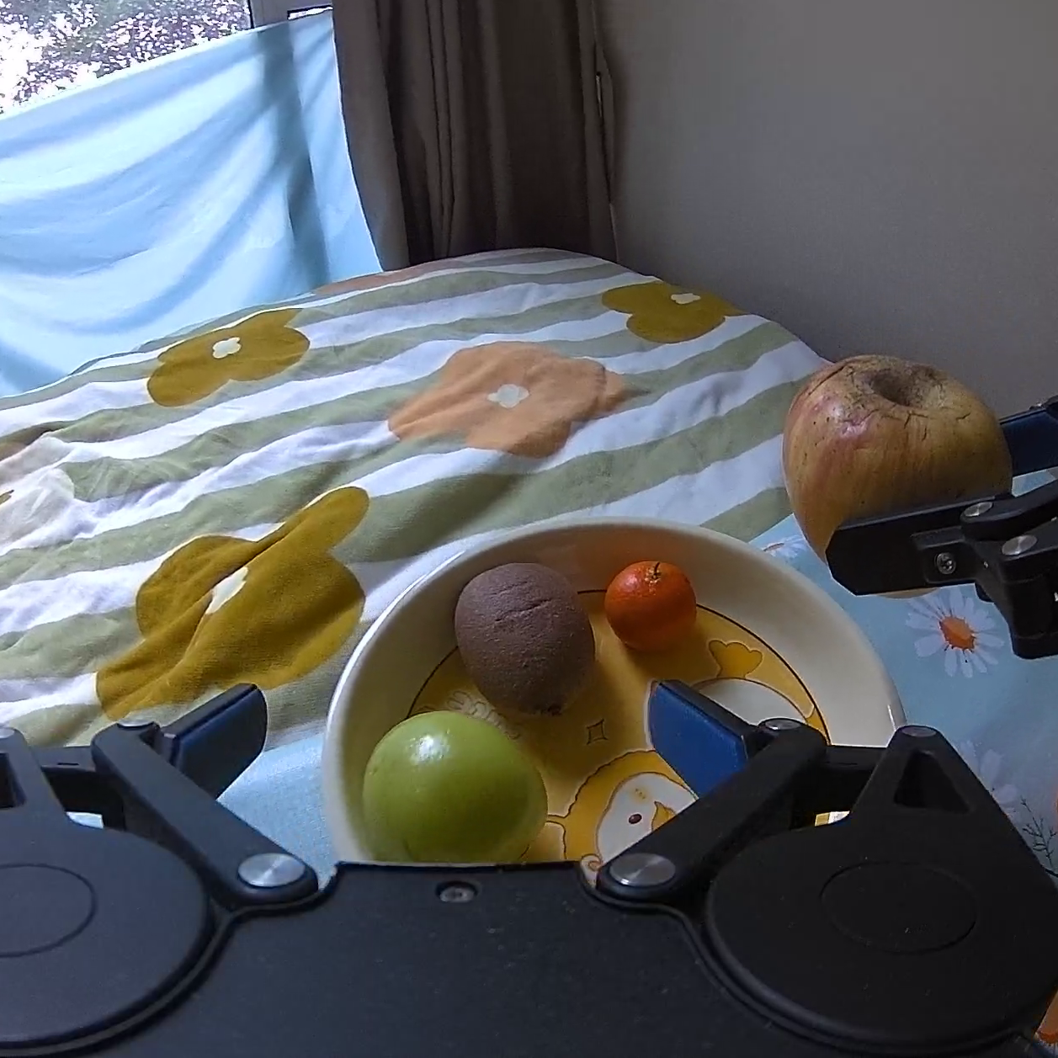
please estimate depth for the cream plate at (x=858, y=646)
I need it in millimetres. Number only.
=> 197
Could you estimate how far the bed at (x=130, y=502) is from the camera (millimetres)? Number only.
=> 684
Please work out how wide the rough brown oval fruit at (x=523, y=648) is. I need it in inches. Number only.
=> 1.9
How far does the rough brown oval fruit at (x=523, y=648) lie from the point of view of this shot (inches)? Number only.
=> 8.3
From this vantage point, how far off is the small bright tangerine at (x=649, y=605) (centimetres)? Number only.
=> 23.1
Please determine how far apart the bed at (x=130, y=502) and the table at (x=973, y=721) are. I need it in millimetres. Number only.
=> 799
